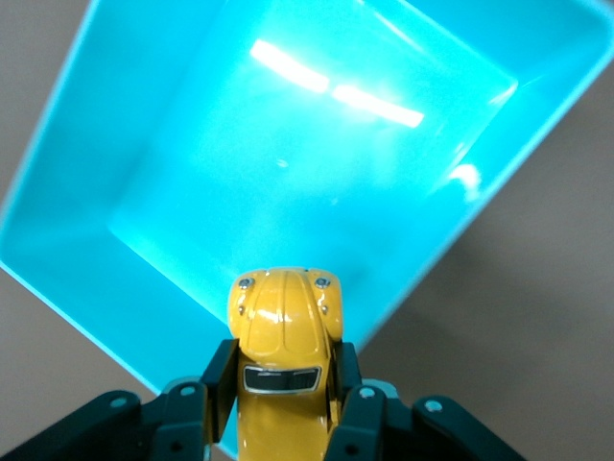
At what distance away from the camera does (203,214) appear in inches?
13.33

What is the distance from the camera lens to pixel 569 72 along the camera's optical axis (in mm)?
190

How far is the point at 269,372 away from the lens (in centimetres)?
13.9

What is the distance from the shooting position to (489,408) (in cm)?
31.4

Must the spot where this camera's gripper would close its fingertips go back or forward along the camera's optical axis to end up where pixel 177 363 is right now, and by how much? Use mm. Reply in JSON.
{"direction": "forward", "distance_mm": 119}

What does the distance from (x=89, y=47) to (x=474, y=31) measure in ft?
0.813

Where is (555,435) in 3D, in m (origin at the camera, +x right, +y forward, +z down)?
(0.205, 0.307, 0.167)

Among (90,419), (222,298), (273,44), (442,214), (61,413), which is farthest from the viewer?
(61,413)

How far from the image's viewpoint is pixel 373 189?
29.9cm

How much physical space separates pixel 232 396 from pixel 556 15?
237 millimetres

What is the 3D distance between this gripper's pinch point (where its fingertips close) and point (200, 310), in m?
0.202

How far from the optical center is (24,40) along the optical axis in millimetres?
339

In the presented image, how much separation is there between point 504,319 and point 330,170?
18.5 cm

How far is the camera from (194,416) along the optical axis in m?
0.104

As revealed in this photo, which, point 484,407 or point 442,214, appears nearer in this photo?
point 442,214

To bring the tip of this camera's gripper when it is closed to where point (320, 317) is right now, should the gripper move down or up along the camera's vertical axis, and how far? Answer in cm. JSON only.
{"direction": "up", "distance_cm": 3.0}

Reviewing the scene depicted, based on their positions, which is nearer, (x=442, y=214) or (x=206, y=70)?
(x=442, y=214)

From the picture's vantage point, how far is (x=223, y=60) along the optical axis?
308 millimetres

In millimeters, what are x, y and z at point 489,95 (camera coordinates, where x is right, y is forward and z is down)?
(130, 267, -101)

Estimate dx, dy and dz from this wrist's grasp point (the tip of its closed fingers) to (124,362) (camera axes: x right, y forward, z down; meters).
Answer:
(-0.117, 0.089, 0.026)

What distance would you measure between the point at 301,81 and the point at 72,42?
0.701 feet

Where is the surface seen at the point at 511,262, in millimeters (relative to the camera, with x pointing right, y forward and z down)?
(157, 288, 22)

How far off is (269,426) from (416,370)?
0.711ft

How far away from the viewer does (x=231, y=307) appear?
0.152 metres

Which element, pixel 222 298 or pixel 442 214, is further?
pixel 222 298

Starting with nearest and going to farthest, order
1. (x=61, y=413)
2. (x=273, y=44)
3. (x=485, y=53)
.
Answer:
(x=485, y=53) → (x=273, y=44) → (x=61, y=413)

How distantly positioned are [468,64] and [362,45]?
80 mm
